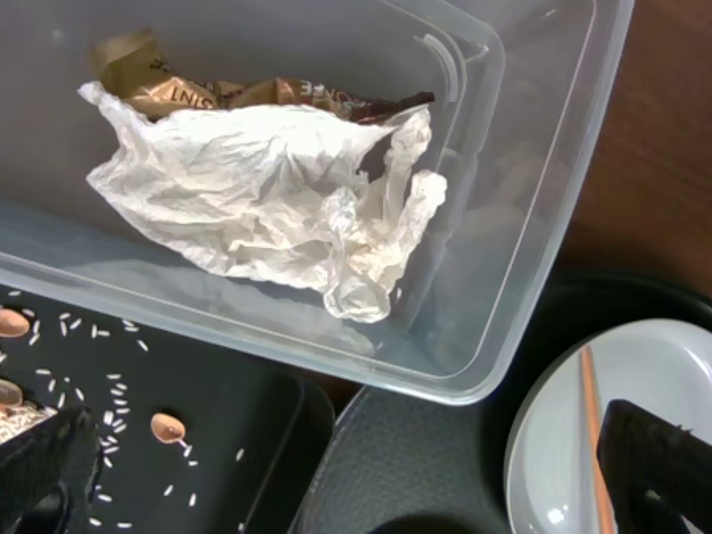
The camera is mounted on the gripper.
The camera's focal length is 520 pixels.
Relative to my fingers, the plate located at (668, 367) is on my right.
The plate located at (668, 367) appears at a camera distance of 33.7 centimetres.
